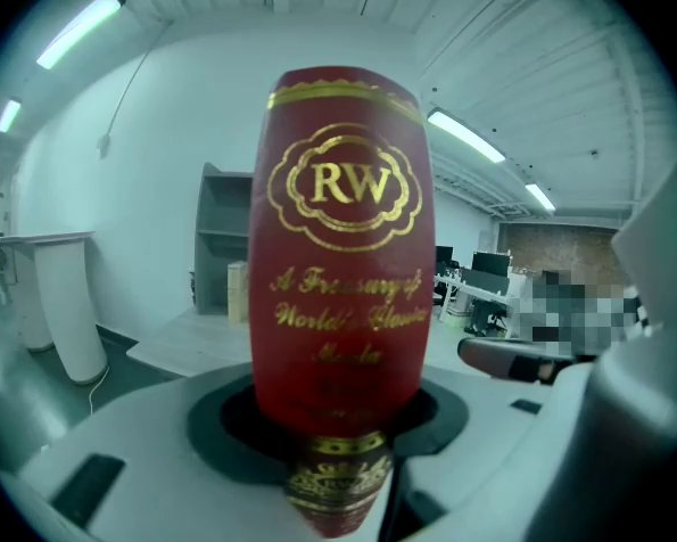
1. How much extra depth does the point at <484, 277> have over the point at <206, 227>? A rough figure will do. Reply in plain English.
The point at <484, 277> is 157 cm farther back.
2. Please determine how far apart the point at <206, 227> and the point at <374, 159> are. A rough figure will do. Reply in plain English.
Just about 74 cm.
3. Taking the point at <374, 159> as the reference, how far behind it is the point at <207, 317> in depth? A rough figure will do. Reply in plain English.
51 cm farther.
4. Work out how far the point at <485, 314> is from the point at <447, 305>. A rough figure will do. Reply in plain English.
I'd say 66 cm.
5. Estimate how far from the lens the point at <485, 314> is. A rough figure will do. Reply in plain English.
Roughly 230 cm from the viewpoint.
